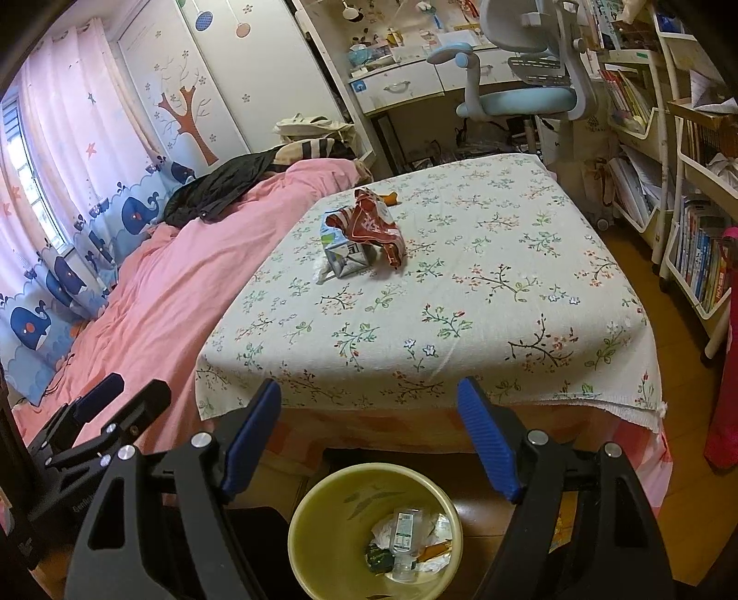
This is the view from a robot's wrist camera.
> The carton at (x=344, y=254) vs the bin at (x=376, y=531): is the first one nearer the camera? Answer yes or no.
yes
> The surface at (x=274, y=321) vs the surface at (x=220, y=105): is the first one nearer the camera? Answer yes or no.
yes
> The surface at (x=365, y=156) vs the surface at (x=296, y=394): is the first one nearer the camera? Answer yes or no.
no
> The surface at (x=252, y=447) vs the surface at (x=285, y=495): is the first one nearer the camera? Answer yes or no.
yes
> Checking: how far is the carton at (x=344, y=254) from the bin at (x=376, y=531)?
49.2 centimetres
